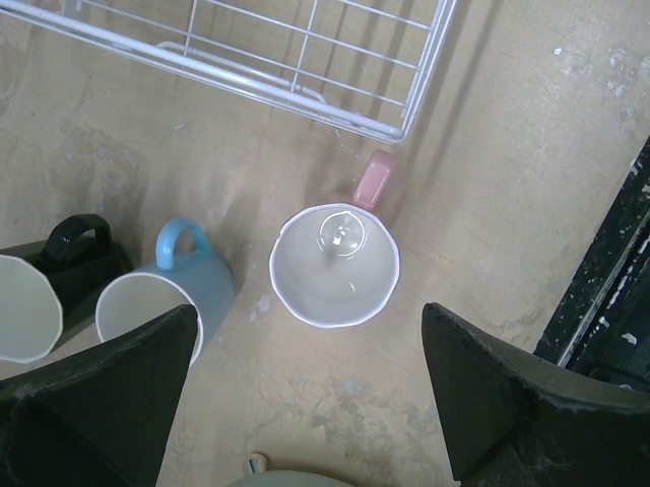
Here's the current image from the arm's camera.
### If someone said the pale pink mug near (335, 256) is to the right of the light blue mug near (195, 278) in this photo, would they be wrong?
no

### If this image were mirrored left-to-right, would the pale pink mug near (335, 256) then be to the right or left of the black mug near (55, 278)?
left

